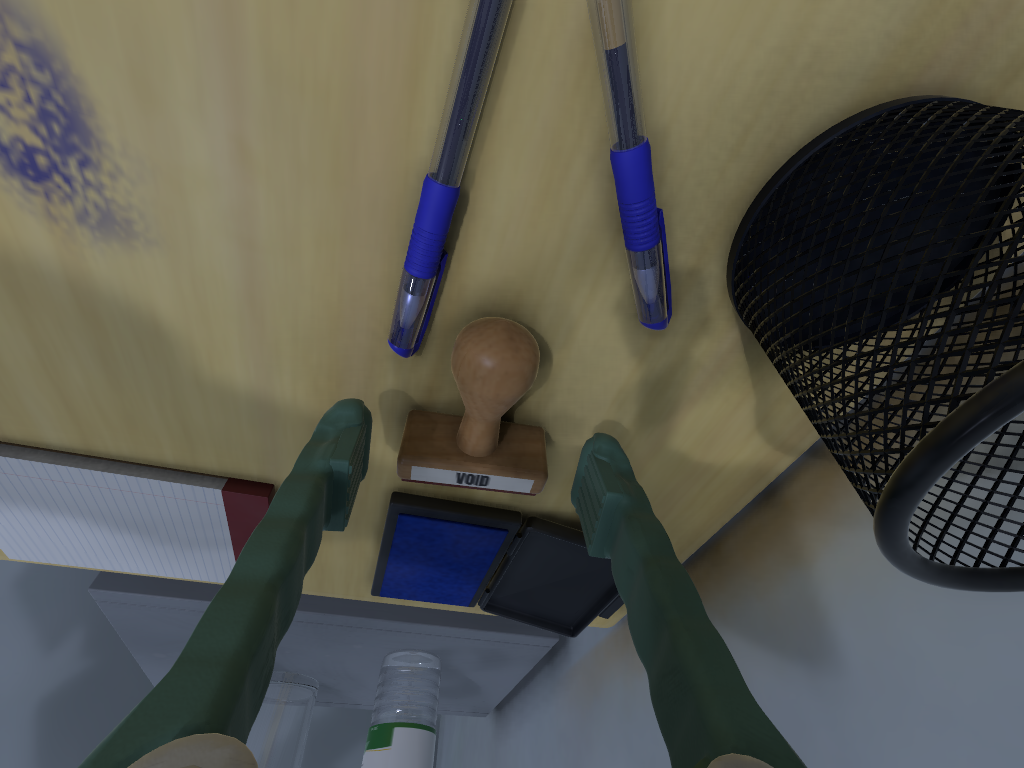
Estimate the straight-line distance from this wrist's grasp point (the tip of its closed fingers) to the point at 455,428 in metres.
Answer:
0.022

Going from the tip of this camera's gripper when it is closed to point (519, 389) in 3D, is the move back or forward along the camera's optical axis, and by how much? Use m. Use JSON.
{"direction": "back", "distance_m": 0.023}

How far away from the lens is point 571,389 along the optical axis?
0.190 metres

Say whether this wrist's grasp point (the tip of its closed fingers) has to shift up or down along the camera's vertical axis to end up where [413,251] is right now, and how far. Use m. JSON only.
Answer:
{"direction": "up", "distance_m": 0.070}

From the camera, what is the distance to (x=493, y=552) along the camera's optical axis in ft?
0.840

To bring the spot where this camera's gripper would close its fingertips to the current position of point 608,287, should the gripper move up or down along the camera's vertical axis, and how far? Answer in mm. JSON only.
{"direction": "up", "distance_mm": 63}

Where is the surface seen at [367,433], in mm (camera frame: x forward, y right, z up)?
(160, -52, -18)

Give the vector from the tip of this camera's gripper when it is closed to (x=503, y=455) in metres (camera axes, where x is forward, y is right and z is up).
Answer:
(0.011, 0.010, -0.001)

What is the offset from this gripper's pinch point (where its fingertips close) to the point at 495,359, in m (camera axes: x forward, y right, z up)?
(-0.030, 0.009, 0.036)

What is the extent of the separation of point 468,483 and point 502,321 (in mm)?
72

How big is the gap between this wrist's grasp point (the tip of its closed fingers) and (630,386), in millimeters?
72

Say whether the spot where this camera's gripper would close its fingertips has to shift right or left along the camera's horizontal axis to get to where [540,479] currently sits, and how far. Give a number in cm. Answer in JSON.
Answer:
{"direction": "right", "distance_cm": 2.6}

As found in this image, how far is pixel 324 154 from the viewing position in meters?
0.130

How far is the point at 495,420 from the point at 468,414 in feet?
0.035

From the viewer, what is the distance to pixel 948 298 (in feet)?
0.536

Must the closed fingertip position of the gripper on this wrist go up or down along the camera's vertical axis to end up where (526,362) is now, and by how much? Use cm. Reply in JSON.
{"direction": "up", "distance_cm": 3.6}

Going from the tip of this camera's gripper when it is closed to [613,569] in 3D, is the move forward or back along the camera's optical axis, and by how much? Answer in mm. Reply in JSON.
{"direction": "back", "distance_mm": 38}

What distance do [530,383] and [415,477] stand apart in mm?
64

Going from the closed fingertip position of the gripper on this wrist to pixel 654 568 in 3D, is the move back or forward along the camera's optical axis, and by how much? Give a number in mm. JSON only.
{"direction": "back", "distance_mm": 61}

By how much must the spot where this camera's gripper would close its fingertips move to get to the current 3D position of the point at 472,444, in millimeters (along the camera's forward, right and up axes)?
(4, -2, 4)
